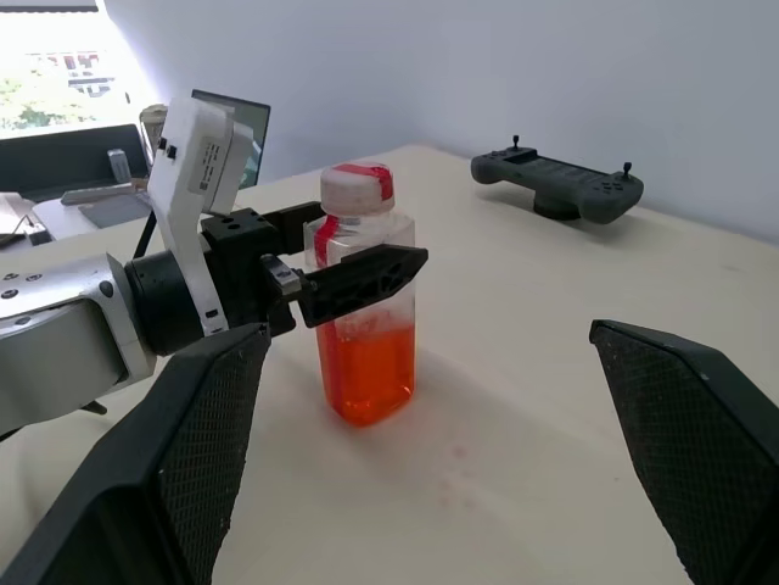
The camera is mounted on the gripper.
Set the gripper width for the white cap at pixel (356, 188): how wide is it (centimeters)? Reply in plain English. The estimated width of the white cap at pixel (356, 188) is 3.5 cm.
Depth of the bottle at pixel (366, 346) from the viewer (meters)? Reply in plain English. From where the picture was taken, the bottle at pixel (366, 346) is about 0.267 m away.
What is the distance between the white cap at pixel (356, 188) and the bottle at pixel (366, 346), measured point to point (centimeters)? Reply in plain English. The 3D distance between the white cap at pixel (356, 188) and the bottle at pixel (366, 346) comes to 8.8 cm.
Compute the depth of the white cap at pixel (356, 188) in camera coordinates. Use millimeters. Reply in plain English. The white cap at pixel (356, 188) appears at a camera distance of 230 mm.
